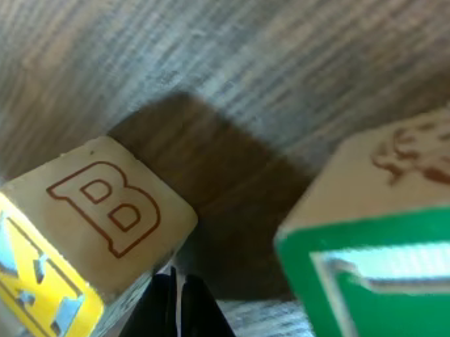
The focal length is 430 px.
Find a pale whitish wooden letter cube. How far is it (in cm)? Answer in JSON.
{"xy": [91, 223], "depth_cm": 7.7}
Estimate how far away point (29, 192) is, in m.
0.078
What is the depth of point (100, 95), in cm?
9.5
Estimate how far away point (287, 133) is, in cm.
7.3
